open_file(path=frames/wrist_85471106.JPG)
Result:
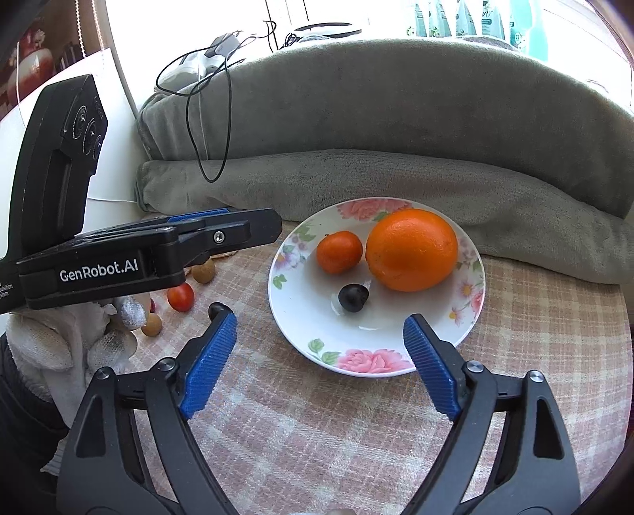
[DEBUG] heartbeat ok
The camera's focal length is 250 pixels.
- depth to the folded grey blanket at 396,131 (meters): 0.217
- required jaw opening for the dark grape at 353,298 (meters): 0.023
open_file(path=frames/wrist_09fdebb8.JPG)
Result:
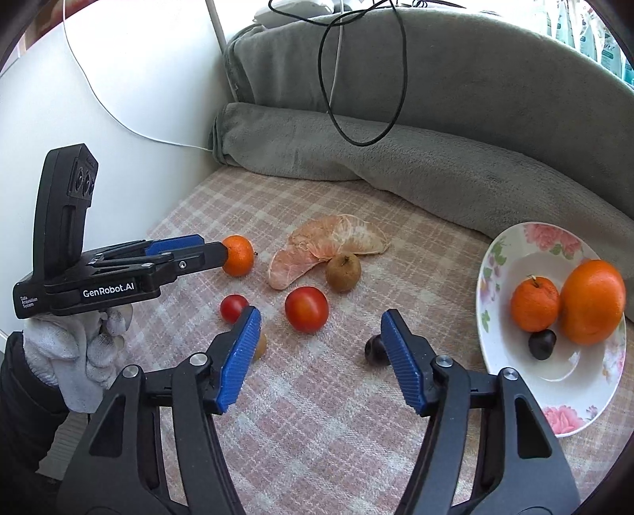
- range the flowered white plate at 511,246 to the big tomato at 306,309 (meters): 0.169
